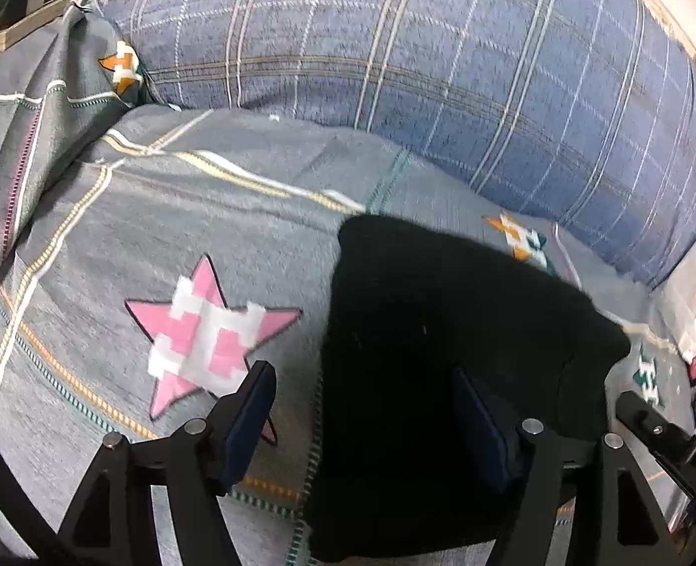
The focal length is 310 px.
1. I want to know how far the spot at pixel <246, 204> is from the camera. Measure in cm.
20.8 cm or so.
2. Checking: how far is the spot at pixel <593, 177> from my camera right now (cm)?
29.3 cm.
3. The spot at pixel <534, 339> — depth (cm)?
About 13.0 cm.
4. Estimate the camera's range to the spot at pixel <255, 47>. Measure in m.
Somewhere near 0.246 m.
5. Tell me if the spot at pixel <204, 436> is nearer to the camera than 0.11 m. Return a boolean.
true
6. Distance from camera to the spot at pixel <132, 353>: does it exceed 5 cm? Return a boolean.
true
